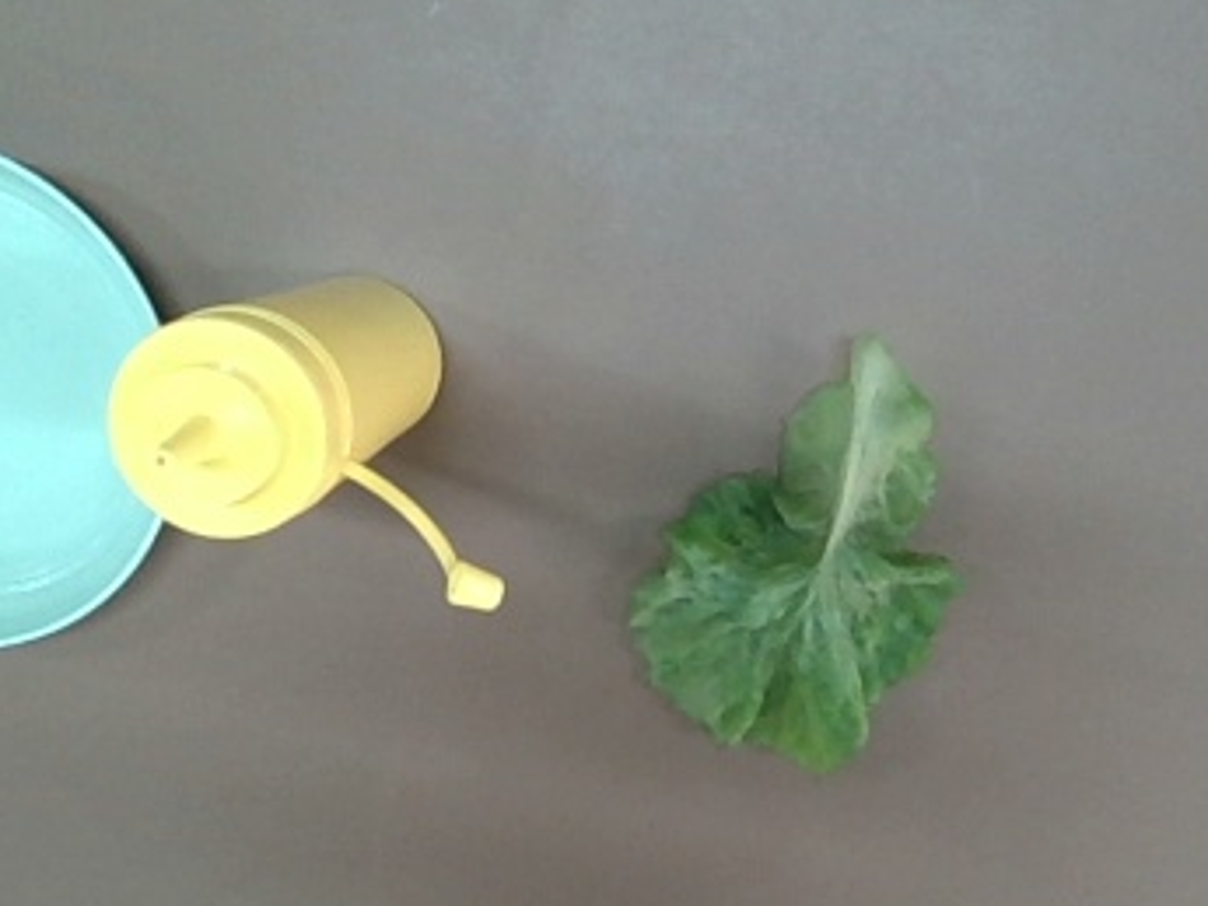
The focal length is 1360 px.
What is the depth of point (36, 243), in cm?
51.2
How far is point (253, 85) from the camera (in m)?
0.50
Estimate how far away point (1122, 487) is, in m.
0.52
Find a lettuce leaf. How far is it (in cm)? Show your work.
Position in the image: (789, 606)
Edge pixels: (690, 712), (933, 470)
Size in the image = sqrt((933 - 690)**2 + (712 - 470)**2) = 343 px
True size ~ 13.7 cm
Depth = focal length * true size / size in the image = 1360 * 13.7 / 343 = 54.3 cm
